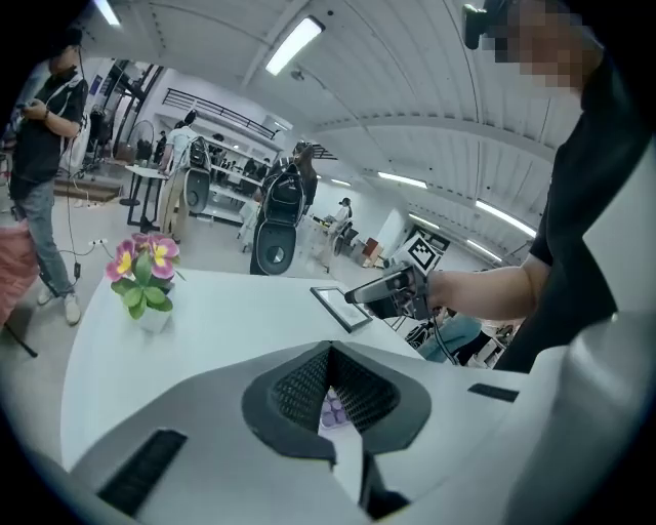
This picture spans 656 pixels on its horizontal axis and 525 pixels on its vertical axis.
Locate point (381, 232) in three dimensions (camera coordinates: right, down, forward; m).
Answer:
(1.868, -1.067, 5.173)

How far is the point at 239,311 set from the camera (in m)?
0.306

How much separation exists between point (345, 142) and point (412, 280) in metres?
4.524

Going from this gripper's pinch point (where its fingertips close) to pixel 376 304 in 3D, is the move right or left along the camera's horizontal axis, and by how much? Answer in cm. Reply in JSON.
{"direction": "right", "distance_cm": 9.5}

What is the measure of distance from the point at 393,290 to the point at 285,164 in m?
1.297

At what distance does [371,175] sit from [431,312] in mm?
5326

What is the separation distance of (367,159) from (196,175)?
4.200 m

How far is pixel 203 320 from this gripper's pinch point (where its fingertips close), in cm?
28.1

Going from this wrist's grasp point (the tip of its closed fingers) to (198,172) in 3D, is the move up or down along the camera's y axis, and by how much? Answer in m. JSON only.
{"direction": "up", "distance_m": 1.020}

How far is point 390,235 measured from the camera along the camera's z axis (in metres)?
5.298

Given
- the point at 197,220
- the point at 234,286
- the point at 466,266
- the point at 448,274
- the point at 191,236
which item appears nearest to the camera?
the point at 448,274

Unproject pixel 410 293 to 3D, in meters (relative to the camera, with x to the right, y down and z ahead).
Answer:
(0.157, 0.060, 0.272)

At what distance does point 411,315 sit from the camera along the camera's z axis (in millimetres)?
265

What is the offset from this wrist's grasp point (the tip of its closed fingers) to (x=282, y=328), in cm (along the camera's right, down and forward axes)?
(-11.2, 9.6, 21.6)

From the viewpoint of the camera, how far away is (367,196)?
5.491 metres

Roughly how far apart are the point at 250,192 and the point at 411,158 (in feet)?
11.911

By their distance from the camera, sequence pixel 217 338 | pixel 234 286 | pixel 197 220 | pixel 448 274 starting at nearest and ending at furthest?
pixel 217 338, pixel 448 274, pixel 234 286, pixel 197 220

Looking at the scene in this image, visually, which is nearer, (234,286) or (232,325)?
(232,325)

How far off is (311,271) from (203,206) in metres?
2.063

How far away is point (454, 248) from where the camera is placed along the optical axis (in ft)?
15.364

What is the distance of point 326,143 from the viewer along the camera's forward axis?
362.1 cm

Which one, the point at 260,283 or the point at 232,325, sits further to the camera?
the point at 260,283

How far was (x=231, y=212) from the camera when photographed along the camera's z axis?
2981 mm

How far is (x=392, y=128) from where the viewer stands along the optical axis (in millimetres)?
1924

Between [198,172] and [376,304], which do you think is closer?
[376,304]

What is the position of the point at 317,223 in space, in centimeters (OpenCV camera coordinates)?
(-25.7, -92.3, 350.5)

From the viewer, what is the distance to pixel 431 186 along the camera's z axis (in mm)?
3292
